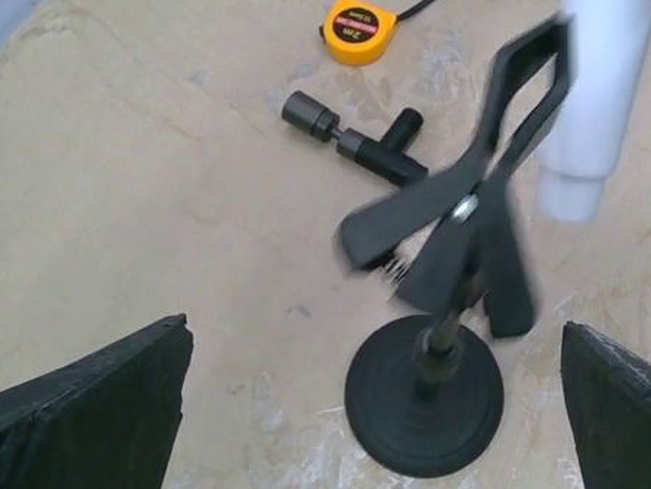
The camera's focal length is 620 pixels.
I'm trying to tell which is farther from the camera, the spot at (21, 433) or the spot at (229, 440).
the spot at (229, 440)
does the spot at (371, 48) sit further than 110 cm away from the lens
nope
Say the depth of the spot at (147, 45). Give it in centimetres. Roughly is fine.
approximately 58 cm
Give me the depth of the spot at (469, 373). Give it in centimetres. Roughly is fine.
approximately 42 cm
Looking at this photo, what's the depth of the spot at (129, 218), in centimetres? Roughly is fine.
approximately 51 cm
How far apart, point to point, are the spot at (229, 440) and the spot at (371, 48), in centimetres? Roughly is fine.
approximately 33 cm
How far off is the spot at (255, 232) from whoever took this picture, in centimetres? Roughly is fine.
approximately 49 cm
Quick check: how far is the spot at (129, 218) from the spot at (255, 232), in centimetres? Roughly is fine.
approximately 10 cm
